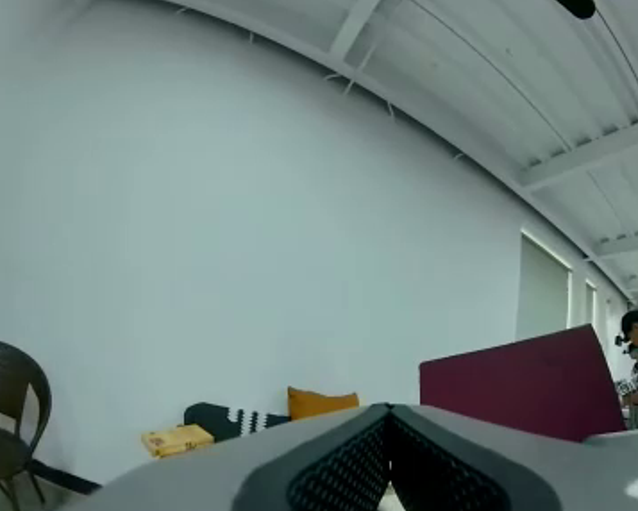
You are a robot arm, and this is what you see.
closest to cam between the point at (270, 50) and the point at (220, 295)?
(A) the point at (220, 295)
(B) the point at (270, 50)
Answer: (A) the point at (220, 295)
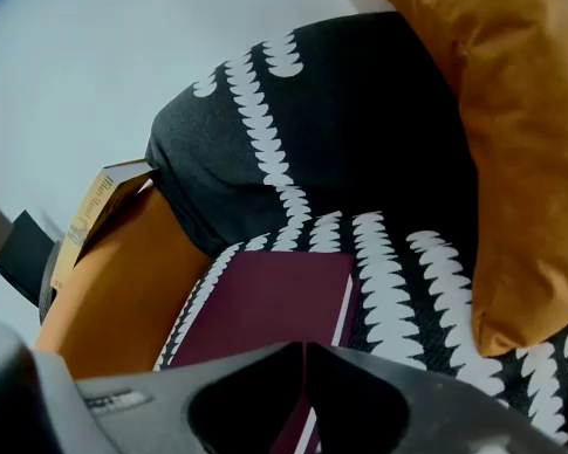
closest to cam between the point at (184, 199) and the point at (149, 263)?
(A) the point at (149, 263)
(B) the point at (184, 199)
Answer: (A) the point at (149, 263)
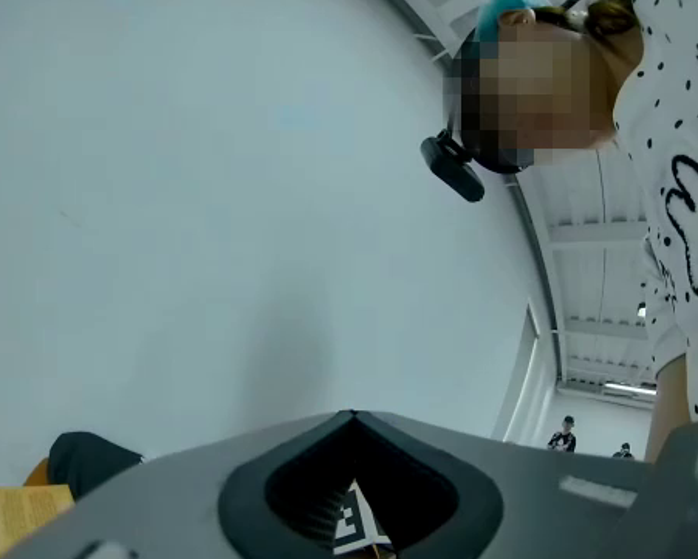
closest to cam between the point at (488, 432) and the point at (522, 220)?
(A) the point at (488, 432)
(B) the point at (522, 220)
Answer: (A) the point at (488, 432)
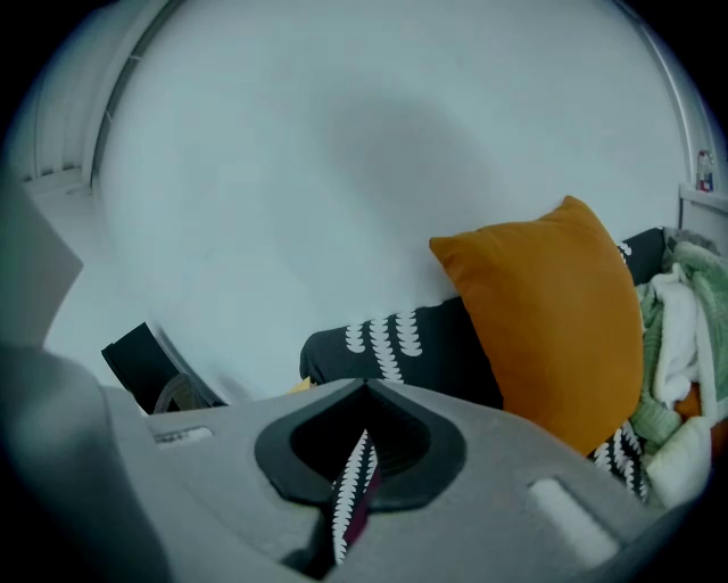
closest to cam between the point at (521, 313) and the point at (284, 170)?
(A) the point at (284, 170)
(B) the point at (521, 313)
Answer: (B) the point at (521, 313)
